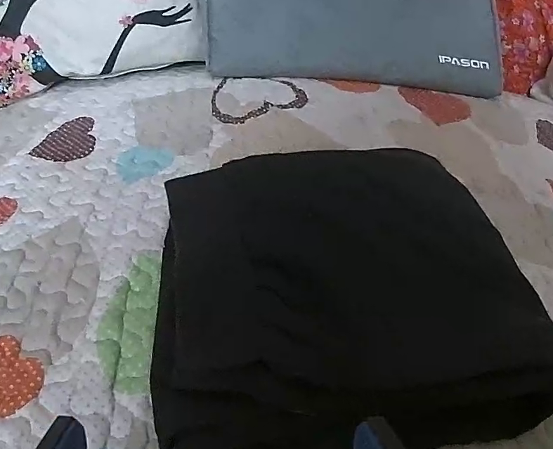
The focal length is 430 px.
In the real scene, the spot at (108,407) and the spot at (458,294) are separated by 18.0 cm, point to point.
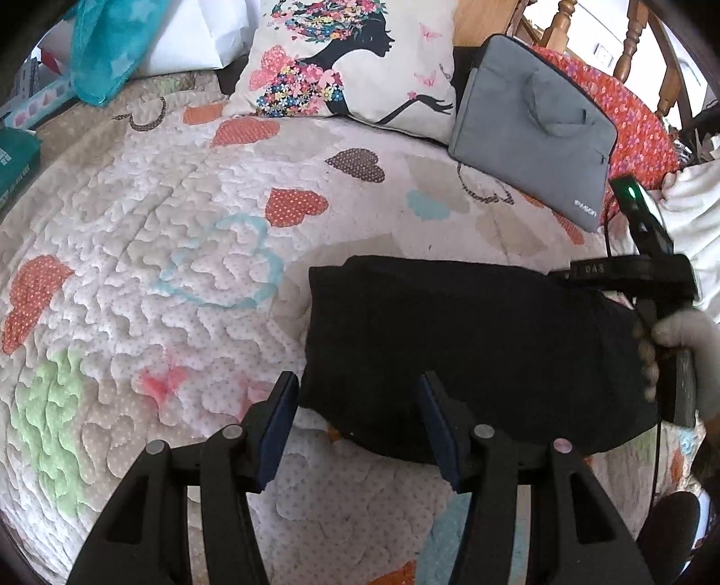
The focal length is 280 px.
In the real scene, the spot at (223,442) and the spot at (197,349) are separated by 8.5 cm, point to point.
